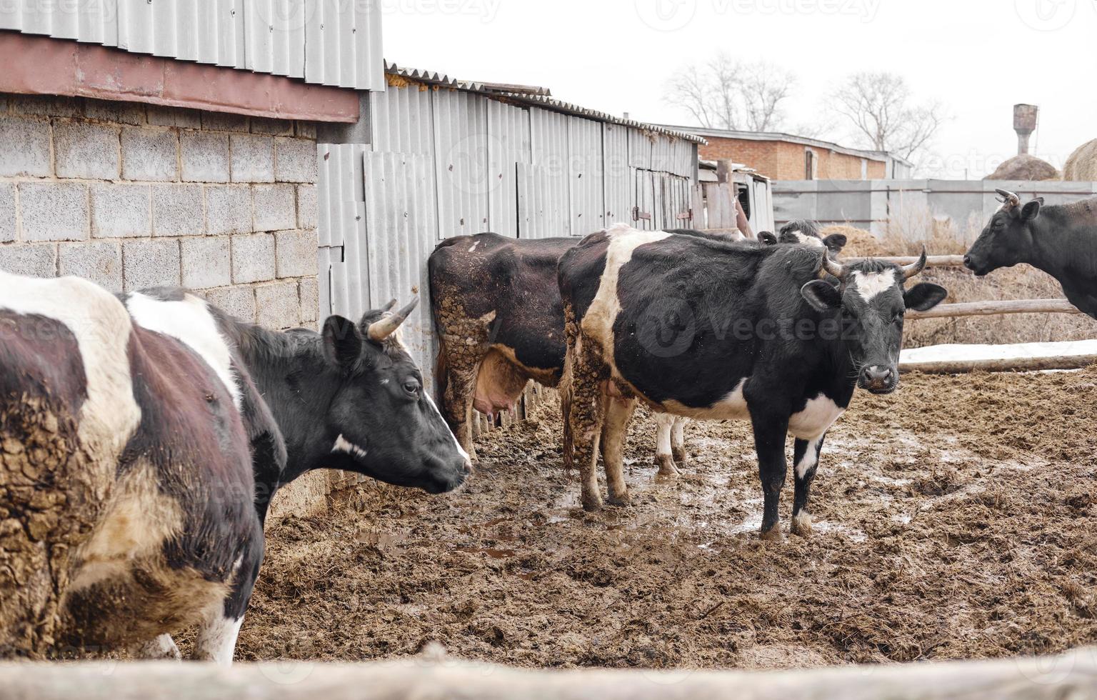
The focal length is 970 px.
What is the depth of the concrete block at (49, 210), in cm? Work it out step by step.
Endpoints: (19, 210), (88, 210)
Physical span: about 30.5 cm
Apparent span = 88 - 19 = 69 px
Depth = focal length * physical span / apparent span = 970 * 30.5 / 69 = 428.8 cm
